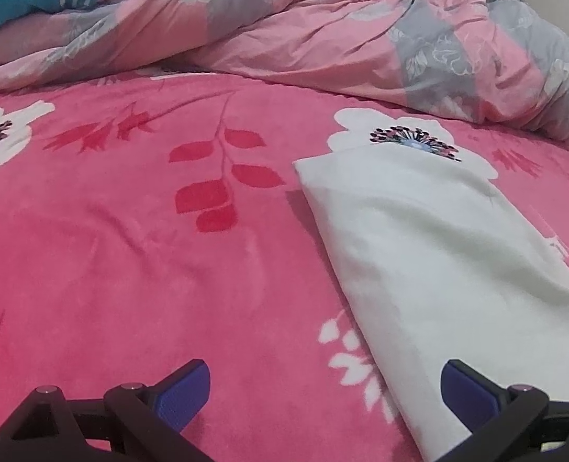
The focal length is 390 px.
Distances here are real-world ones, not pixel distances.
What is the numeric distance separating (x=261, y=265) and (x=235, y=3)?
52.8cm

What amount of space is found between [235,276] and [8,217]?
200mm

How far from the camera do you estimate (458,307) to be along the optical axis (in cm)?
20.7

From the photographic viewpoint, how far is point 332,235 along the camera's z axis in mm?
258

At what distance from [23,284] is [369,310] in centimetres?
21.5

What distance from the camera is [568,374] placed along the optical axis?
172mm

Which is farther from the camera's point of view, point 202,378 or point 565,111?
point 565,111

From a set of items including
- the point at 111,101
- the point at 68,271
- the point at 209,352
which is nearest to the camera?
the point at 209,352

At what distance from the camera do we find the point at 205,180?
339 millimetres

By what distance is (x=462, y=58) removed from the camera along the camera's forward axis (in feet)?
1.915

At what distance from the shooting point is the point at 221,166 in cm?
36.3

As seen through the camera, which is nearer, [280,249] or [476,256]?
[476,256]

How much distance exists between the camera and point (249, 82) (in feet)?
1.960

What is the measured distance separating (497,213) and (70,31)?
25.50 inches

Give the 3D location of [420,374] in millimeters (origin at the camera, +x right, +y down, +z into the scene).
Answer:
(66, 70, 172)

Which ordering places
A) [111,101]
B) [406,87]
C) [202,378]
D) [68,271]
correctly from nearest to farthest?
[202,378]
[68,271]
[111,101]
[406,87]

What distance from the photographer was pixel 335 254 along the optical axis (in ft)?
0.821

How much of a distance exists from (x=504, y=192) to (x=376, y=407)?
359 millimetres

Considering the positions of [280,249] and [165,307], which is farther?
[280,249]

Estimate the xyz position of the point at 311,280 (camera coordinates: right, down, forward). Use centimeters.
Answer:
(1.7, 3.2, 24.9)

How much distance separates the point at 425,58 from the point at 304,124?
0.282 meters

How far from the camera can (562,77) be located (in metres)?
0.607

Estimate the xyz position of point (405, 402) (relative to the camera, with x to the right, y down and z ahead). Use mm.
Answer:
(57, 82, 167)
